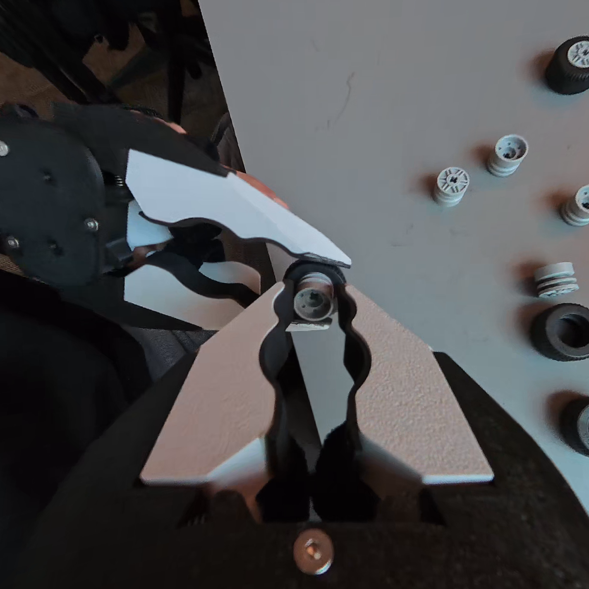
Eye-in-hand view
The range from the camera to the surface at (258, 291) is 20 cm.
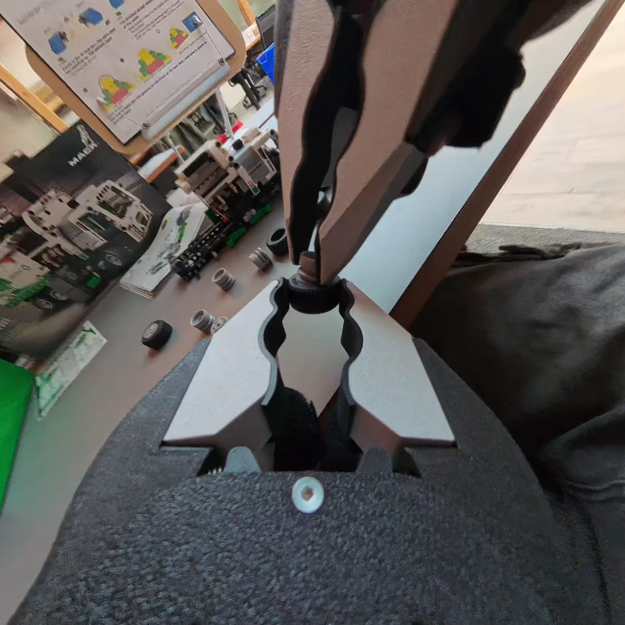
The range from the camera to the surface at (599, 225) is 83 cm.
